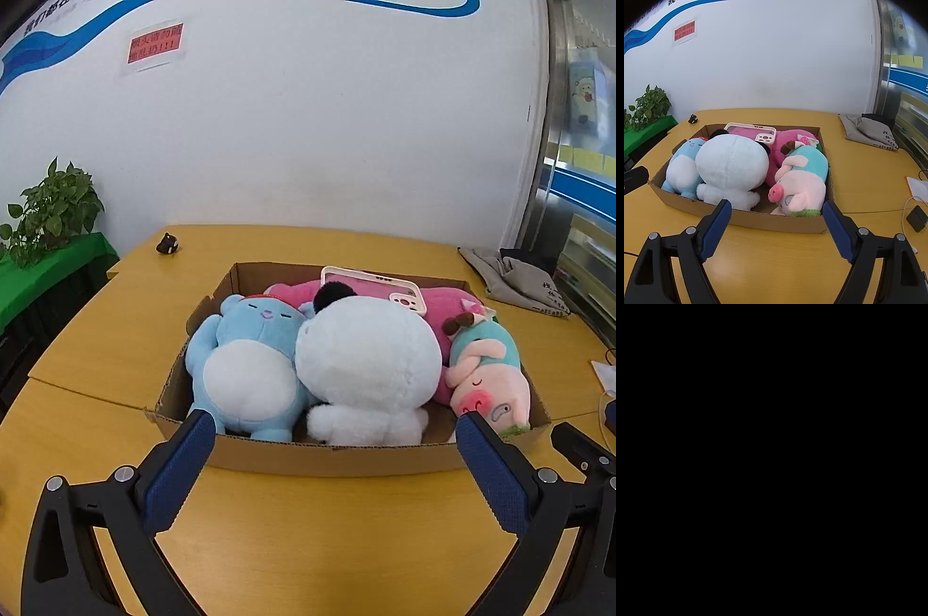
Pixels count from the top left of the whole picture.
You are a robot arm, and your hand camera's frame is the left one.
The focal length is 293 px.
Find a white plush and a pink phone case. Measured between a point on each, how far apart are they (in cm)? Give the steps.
White plush: at (368, 365), depth ≈ 26.6 cm
Pink phone case: at (374, 286), depth ≈ 43.8 cm
Gap in the image plane ≈ 10.2 cm
Depth gap = 43.8 - 26.6 = 17.2 cm
Straight-line distance = √(gap in the image plane² + depth gap²) = √(10.2² + 17.2²) = 20.0 cm
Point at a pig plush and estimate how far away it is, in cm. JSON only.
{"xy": [491, 379], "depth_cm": 30.1}
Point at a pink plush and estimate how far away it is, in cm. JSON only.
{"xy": [438, 303], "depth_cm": 41.8}
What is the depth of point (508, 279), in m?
0.721
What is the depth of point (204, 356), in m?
0.305
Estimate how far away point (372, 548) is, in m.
0.231
